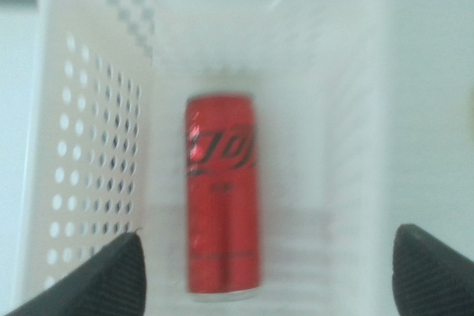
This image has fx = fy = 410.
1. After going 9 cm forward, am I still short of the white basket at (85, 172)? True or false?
True
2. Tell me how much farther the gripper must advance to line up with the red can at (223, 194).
13.7 cm
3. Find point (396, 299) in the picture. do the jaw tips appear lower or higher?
Higher
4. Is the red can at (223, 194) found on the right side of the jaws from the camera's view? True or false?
False
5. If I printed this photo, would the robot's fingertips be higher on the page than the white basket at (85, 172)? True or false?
False
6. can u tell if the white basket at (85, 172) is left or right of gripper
Left
